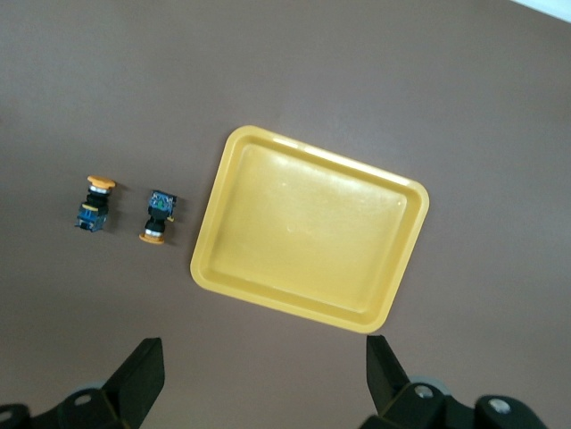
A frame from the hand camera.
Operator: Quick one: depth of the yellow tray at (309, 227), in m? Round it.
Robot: 0.57 m
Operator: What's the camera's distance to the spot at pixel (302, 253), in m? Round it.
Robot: 0.58 m
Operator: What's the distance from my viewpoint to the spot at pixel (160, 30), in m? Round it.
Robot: 0.52 m
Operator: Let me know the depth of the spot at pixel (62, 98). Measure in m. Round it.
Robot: 0.52 m
